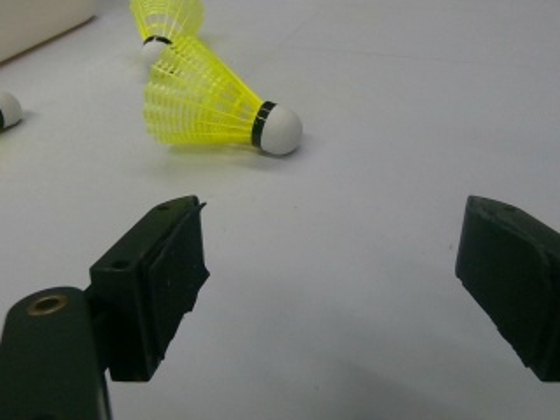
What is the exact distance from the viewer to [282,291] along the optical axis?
0.505ft

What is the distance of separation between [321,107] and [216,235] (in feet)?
0.385

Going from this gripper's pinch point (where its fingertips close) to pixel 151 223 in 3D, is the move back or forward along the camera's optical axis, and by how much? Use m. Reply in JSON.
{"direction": "back", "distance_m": 0.027}

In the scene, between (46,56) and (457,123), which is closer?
(457,123)

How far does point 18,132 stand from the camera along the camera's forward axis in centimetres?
28.3

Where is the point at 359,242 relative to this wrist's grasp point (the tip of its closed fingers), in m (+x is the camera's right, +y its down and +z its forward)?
(0.020, 0.008, 0.053)

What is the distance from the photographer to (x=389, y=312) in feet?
0.459

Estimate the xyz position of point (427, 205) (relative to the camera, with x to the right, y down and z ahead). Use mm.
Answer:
(69, -2, 174)

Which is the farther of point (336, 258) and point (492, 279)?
point (336, 258)

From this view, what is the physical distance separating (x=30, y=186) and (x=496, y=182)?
10.17 inches

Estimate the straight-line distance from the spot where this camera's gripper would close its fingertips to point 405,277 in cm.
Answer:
5.5

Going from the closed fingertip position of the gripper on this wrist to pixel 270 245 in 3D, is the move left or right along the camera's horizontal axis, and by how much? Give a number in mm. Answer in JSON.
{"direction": "left", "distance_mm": 19}

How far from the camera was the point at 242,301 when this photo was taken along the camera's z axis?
154 millimetres

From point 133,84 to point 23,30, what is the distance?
17.2 centimetres

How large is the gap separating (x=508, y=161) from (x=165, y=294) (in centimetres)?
18.1

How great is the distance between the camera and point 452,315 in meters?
0.135

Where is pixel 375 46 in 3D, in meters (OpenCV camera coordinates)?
(0.077, -0.132, 0.301)

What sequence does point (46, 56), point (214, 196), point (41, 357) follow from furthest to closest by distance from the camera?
point (46, 56) → point (214, 196) → point (41, 357)

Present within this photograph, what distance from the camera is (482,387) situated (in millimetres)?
117

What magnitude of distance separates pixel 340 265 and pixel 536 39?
0.828 ft

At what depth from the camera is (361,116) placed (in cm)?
23.4

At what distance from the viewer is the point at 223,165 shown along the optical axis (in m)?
0.219

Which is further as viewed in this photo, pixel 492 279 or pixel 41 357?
pixel 492 279

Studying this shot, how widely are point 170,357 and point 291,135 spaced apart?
123 mm

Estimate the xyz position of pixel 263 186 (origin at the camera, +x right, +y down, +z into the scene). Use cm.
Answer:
(-0.8, -1.2, 20.1)

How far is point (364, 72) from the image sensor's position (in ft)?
0.895

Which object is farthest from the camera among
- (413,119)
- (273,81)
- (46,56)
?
(46,56)
